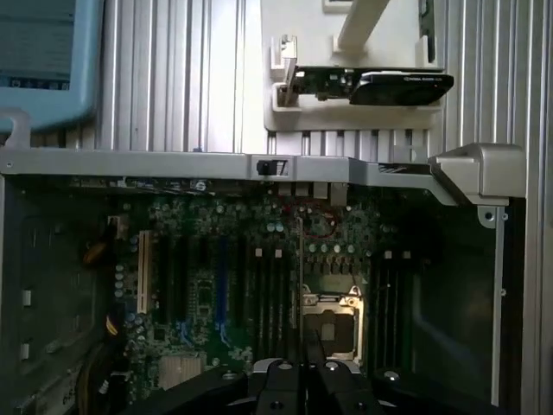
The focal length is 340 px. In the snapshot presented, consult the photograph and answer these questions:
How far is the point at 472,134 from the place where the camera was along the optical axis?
39.7 centimetres

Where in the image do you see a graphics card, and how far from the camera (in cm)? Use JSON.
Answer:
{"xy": [389, 84], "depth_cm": 31.7}

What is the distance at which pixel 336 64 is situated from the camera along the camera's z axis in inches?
15.16

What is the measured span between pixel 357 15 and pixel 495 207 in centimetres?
21.4

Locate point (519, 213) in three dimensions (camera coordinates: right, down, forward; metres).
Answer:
(0.162, 0.001, 0.223)

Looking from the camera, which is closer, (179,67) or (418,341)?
(418,341)

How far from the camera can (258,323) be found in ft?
1.212

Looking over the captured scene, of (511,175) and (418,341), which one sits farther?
(418,341)

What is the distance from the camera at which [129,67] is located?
1.265 ft

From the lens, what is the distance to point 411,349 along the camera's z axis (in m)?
0.370

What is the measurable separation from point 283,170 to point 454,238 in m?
0.172

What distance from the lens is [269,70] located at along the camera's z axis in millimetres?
387

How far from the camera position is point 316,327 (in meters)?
0.369

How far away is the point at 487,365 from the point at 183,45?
1.379 feet

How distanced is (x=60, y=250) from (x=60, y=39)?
0.746 feet

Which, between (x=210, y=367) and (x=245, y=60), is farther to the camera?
(x=245, y=60)

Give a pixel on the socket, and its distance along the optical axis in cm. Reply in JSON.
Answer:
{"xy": [333, 325], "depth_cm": 37.0}

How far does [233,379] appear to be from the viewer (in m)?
0.098

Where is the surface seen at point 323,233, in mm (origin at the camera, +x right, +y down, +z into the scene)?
(52, 24, 373)
